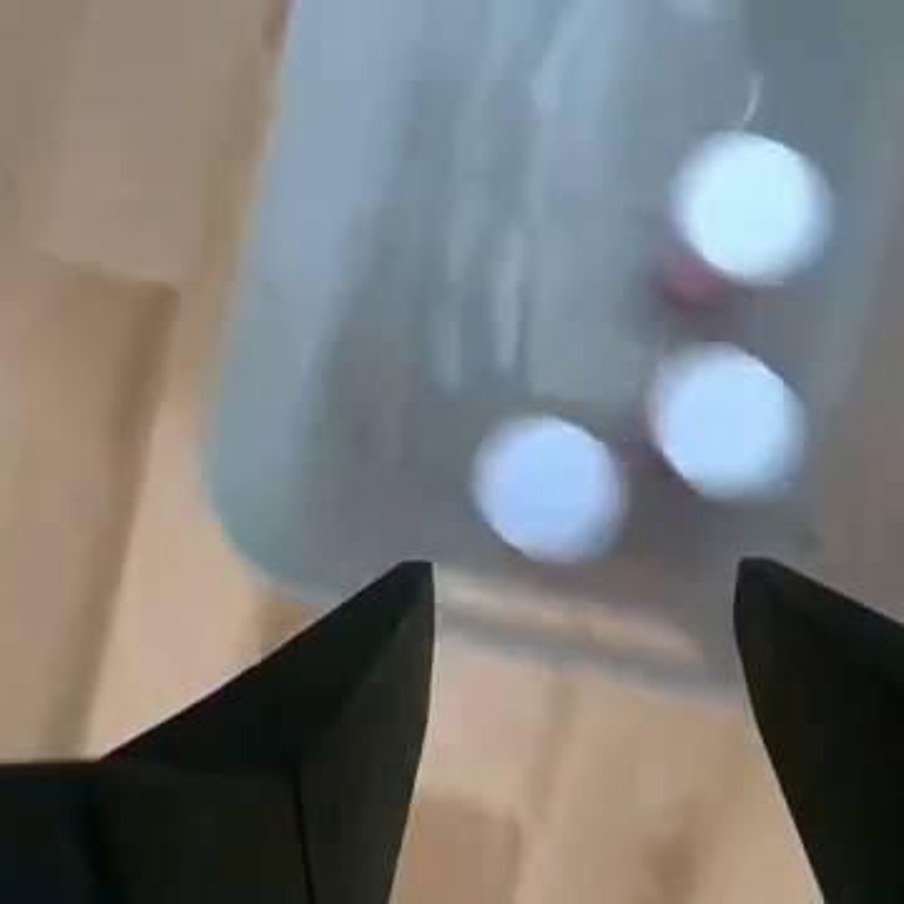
> If this photo were flipped horizontally, left to right, would the white cap seen at 548,480 be on the right or left side of the small bottle seen at 749,197?
Right.
> Suppose a robot drags the small bottle seen at 749,197 a little to the right. Relative to the image, is that away from the centre or toward the centre?
Away from the centre.
